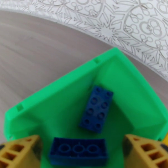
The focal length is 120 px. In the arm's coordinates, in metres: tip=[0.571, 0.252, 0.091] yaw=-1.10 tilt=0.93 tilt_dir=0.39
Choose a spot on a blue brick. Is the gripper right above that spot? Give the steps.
Blue brick: at (78, 151)
Spot straight below the gripper: (85, 142)
Error right in the image ≈ -0.006 m
Error up in the image ≈ -0.008 m
Image right, in the arm's axes = (cos(yaw), sin(yaw)) = (cos(-1.10), sin(-1.10)) = (0.454, -0.891)
Image up, in the arm's axes = (-sin(yaw), cos(yaw)) = (0.891, 0.454)
Move = error right * image right + error up * image up = -0.006 * (0.454, -0.891) + (-0.008) * (0.891, 0.454) = (-0.010, 0.002) m
New position = tip + move = (0.571, 0.252) + (-0.010, 0.002) = (0.561, 0.254) m
Distance to move = sqrt((-0.010)^2 + 0.002^2) = 0.010 m
Lined up (within 0.02 m)? 0.010 < 0.02, so yes
